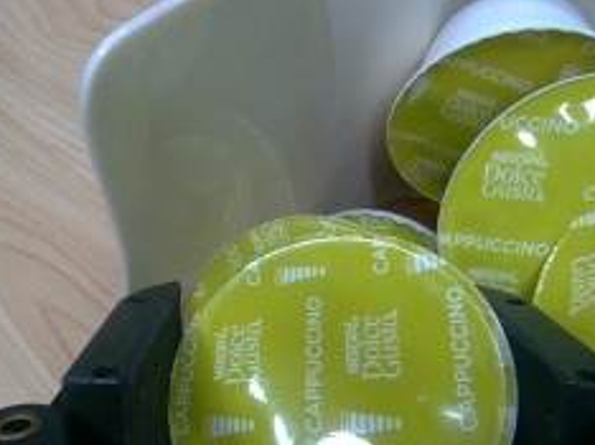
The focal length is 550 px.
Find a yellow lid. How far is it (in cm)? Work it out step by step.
Location: (344, 375)
Endpoints: (171, 406), (512, 406)
Size in pixels = 512 - 171 = 341 px
Physical size ≈ 5.0 cm
Depth = focal length × physical size / size in pixels = 550 × 5.0 / 341 = 8.1 cm
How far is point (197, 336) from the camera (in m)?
0.09
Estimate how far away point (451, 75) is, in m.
0.11
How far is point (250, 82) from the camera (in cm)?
9.8
